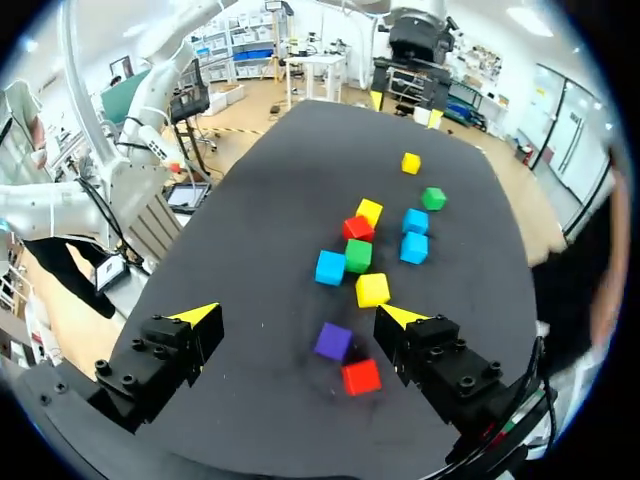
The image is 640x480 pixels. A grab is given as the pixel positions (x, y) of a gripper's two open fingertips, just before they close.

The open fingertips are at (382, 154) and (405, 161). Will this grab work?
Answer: No

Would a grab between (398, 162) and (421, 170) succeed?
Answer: Yes

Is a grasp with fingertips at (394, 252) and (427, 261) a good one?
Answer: Yes

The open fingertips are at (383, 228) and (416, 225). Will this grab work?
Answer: No

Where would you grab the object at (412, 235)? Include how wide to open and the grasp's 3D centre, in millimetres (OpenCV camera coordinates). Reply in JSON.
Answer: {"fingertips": [[388, 243], [433, 261]], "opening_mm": 76, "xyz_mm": [151, 29, 276]}

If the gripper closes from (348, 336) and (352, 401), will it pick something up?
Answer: No

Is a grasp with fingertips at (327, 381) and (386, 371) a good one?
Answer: Yes

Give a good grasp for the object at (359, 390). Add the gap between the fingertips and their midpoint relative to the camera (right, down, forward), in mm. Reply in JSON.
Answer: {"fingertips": [[333, 381], [381, 371]], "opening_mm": 54, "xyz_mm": [56, 155, 184]}

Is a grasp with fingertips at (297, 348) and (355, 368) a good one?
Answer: No

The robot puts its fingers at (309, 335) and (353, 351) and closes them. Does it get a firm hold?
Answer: Yes

